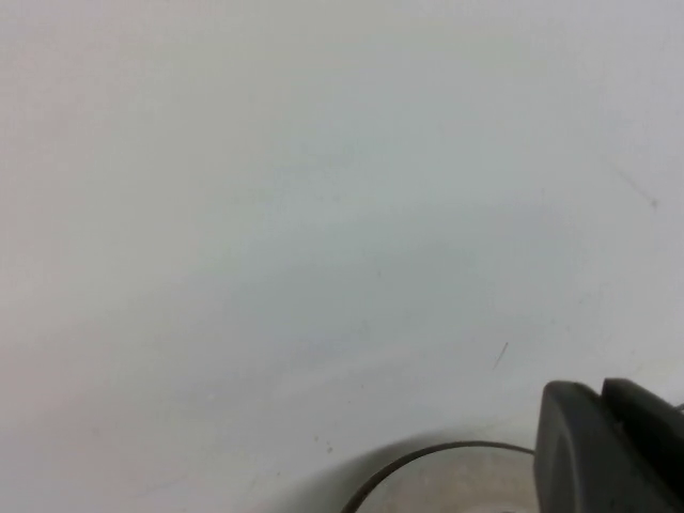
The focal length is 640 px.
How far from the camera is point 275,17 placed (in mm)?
284

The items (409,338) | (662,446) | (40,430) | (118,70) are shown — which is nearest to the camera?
(662,446)

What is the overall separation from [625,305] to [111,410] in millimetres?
369

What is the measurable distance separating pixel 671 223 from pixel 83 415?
40.1 cm

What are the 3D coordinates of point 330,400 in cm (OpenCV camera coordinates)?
(-0.5, 9.2, 43.8)

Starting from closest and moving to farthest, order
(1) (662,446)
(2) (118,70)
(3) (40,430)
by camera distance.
(1) (662,446)
(2) (118,70)
(3) (40,430)

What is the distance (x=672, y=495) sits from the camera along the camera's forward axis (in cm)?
7.6

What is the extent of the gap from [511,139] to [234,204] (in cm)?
16.0

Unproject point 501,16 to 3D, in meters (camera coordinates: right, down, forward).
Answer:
(0.080, -0.122, 0.317)

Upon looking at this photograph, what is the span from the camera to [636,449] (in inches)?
3.49

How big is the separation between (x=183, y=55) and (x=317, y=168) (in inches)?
3.31

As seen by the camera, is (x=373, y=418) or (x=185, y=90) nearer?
(x=185, y=90)

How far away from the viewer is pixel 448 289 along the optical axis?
16.46 inches

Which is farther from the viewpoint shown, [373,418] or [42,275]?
[373,418]

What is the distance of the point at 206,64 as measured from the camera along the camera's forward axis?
0.287 m

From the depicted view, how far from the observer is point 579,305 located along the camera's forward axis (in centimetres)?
47.4

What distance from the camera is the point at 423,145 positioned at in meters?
0.344

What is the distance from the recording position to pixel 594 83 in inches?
14.28

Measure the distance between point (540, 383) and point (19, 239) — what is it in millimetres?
385

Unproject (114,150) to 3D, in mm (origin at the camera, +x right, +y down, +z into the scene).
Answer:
(-99, -52, 289)

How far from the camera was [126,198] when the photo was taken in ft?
0.988

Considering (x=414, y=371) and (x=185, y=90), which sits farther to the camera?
(x=414, y=371)
